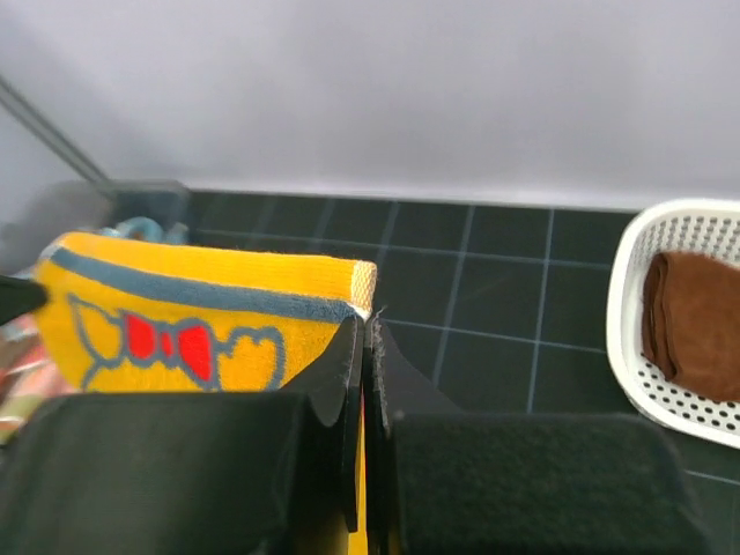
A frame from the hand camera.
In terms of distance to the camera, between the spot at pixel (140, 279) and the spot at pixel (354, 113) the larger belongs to the spot at pixel (354, 113).
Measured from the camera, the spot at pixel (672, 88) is 44.4 centimetres away.
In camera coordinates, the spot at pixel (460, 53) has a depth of 46.9 centimetres.
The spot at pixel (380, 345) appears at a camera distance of 12.0 centimetres.
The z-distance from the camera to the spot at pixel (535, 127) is 52.3 centimetres.
